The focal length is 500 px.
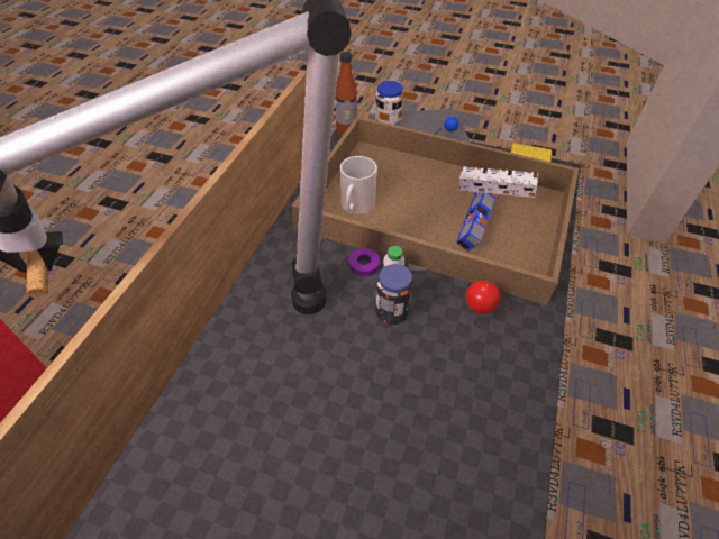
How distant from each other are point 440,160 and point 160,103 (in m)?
0.901

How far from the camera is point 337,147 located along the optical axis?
4.242 feet

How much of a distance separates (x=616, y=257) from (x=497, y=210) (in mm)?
1351

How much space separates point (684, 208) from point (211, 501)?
2268mm

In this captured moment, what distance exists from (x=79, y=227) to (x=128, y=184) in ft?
1.139

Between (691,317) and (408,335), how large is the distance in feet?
5.527

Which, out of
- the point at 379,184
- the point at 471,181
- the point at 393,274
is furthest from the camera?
the point at 379,184

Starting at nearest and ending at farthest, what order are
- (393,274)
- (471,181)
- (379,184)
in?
(393,274), (471,181), (379,184)

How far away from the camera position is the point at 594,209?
251.5 centimetres

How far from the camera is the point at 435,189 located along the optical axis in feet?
4.266

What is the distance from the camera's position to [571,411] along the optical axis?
1.809m

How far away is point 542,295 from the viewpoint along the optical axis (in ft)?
3.436

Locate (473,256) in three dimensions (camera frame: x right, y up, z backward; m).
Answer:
(0.240, 0.027, -1.051)

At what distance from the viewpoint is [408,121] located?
1.504 metres

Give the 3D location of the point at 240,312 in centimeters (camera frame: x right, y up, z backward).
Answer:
(-24.8, -9.0, -104.1)

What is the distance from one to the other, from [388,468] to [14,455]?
0.595 m

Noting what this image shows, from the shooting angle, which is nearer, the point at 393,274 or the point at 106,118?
the point at 106,118

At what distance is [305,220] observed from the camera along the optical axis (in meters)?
0.859

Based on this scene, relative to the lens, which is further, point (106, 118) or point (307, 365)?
point (307, 365)

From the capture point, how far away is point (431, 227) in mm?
1208

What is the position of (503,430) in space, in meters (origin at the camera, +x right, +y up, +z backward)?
(0.256, -0.286, -0.882)

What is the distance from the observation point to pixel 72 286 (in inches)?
84.87

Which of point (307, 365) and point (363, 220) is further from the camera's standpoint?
point (363, 220)
